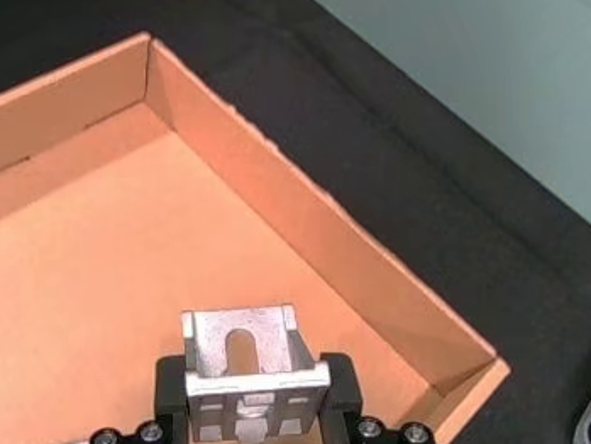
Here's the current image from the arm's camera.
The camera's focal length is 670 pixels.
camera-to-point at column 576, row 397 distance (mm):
296
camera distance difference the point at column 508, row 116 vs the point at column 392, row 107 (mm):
321
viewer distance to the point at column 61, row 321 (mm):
249
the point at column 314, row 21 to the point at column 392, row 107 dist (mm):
74
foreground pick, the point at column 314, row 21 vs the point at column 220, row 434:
point at column 220, row 434
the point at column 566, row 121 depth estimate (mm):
644
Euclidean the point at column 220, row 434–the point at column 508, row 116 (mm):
592
